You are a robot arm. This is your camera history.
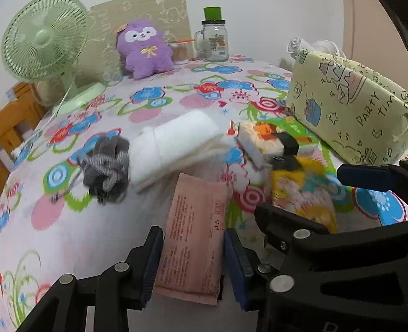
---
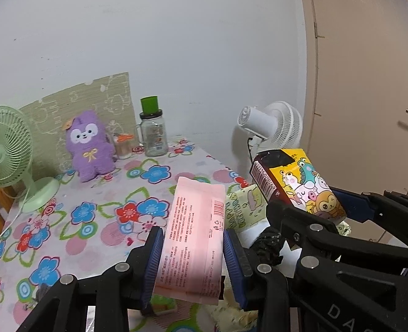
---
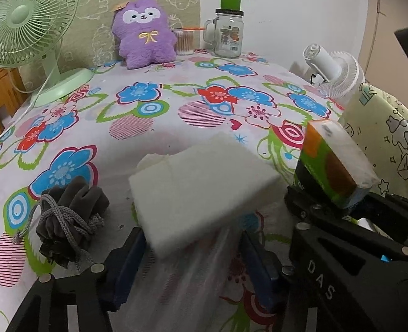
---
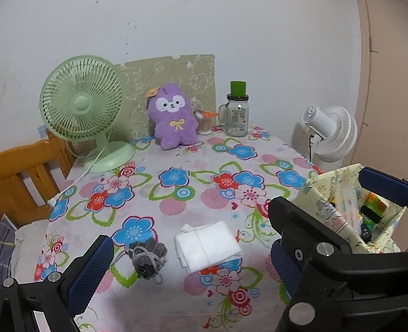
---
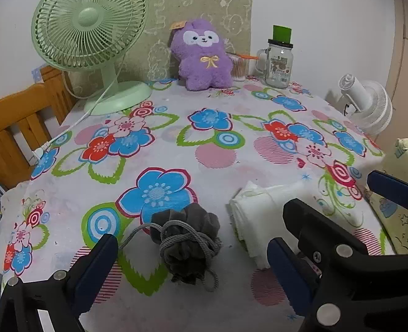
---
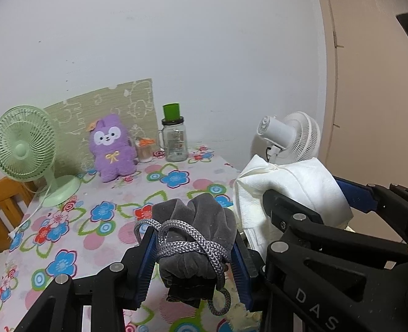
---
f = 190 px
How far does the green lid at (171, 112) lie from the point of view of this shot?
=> roughly 0.566 metres
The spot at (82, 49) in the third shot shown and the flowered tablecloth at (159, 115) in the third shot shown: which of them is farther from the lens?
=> the spot at (82, 49) in the third shot shown
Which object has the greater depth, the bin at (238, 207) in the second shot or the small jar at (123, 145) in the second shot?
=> the small jar
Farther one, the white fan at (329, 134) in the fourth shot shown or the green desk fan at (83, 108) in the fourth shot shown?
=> the white fan
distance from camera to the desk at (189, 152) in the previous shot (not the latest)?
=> roughly 0.255 metres
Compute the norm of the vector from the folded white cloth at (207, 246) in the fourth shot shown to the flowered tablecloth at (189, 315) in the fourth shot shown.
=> roughly 0.106 metres
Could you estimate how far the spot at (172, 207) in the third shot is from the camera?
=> roughly 0.104 metres
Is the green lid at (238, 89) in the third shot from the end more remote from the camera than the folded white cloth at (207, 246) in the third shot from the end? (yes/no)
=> yes
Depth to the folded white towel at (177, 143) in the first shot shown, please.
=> roughly 0.154 metres
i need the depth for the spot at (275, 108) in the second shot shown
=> roughly 0.793 metres
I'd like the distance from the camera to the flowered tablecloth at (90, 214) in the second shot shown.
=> roughly 0.372 metres
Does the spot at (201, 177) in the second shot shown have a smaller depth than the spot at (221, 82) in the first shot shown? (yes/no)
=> no
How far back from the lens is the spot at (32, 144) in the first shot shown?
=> roughly 0.285 metres
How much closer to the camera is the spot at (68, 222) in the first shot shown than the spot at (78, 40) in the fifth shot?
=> 0.070 metres
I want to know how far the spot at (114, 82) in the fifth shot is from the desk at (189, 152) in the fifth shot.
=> roughly 0.286 metres
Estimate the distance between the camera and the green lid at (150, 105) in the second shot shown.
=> roughly 0.529 metres
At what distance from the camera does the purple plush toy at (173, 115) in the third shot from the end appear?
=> roughly 0.558 metres
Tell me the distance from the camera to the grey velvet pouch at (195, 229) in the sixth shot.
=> roughly 0.086 metres
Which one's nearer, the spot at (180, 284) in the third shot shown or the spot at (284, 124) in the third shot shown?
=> the spot at (180, 284) in the third shot shown
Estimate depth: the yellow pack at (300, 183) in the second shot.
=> roughly 0.123 metres
